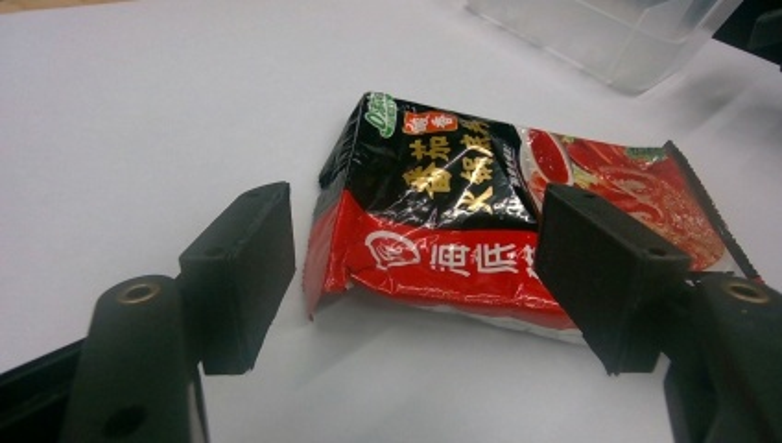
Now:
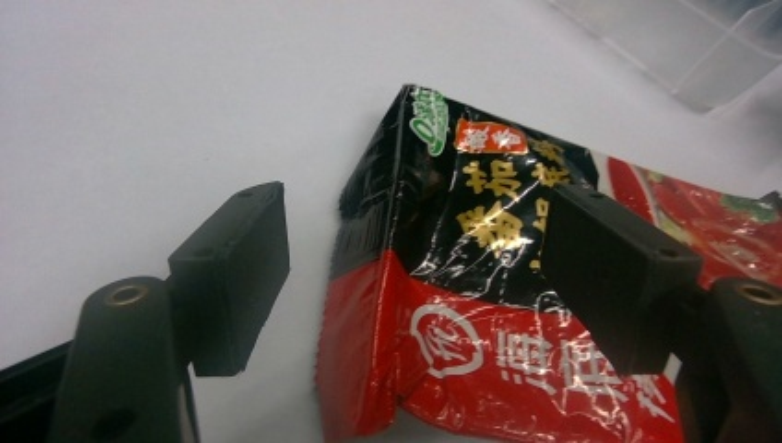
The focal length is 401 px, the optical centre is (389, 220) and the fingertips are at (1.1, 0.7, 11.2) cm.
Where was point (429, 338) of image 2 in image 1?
[379, 251]
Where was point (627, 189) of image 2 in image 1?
[546, 150]
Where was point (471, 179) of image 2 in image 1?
[415, 151]
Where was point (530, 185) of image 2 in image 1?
[460, 151]
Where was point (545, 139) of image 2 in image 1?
[474, 119]
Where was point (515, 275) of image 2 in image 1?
[446, 209]
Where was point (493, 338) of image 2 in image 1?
[427, 248]
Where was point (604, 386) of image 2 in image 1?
[503, 267]
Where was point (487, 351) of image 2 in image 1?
[422, 256]
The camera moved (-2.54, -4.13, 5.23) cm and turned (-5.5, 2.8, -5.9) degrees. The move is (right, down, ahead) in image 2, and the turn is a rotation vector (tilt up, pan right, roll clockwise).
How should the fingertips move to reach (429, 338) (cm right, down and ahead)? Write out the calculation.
Same point in image 1: (379, 251)
Lens distortion: small
With the camera's turn undone = (379, 251) rotated by (5.5, -2.8, 5.9) degrees = (358, 210)
Shift in y = 210 - 338 = -128 px
Pixels from centre = 210 - 220 = -10 px
Depth = (focal length * move down - pixels from centre * move ahead) / shift = (401 * (-4.13) - (-10) * 5.23) / (-128) = (-1656.13 - (-52.3)) / (-128) = -1603.83 / (-128) = 12.5 cm
Right of the camera = (x - centre x) * depth / focal length = (429 - 389) * 12.5 / 401 = 1.2 cm
Down from the camera = (y - centre y) * depth / focal length = (338 - 220) * 12.5 / 401 = 3.7 cm
From the fingertips = (right, down, depth) - fingertips = (1.2, 3.7, 12.5) - (1.1, 0.7, 11.2) = (0.1, 3.0, 1.3) cm
Would closing now pinch that exact spot? no
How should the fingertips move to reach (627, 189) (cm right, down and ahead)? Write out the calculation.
Same point in image 1: (546, 150)
Lens distortion: small
With the camera's turn undone = (546, 150) rotated by (5.5, -2.8, 5.9) degrees = (535, 127)
Shift in x = 535 - 627 = -92 px
Pixels from centre = 535 - 389 = 146 px
Depth = (focal length * move right - pixels from centre * move ahead) / shift = (401 * (-2.54) - 146 * 5.23) / (-92) = (-1018.54 - 763.58) / (-92) = -1782.12 / (-92) = 19.4 cm
Right of the camera = (x - centre x) * depth / focal length = (627 - 389) * 19.4 / 401 = 11.5 cm
Down from the camera = (y - centre y) * depth / focal length = (189 - 220) * 19.4 / 401 = -1.5 cm
From the fingertips = (right, down, depth) - fingertips = (11.5, -1.5, 19.4) - (1.1, 0.7, 11.2) = (10.4, -2.2, 8.2) cm
Would closing now pinch that exact spot? no
